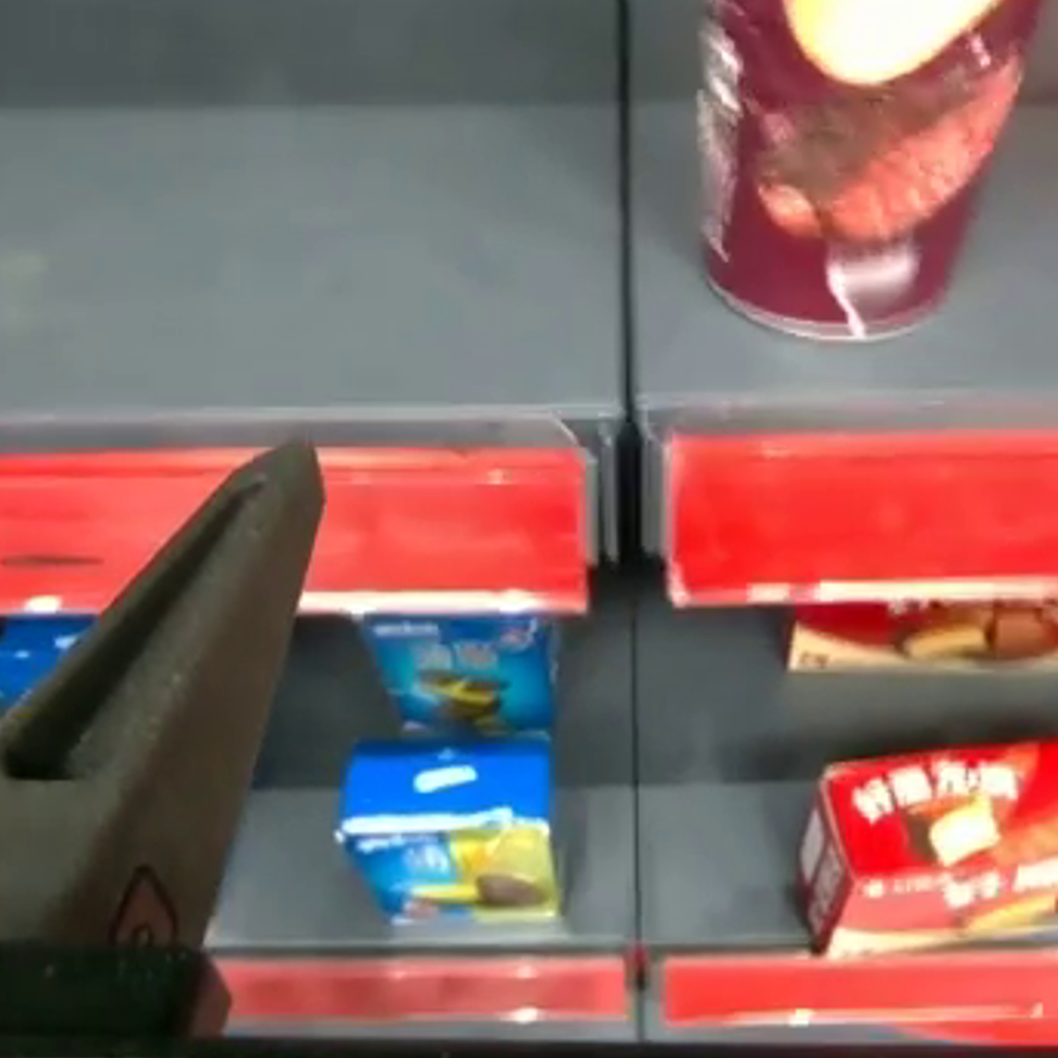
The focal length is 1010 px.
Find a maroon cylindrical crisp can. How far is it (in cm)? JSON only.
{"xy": [865, 44], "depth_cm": 18.9}
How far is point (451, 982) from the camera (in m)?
0.542
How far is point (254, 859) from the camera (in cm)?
56.3
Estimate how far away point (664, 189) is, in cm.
28.2
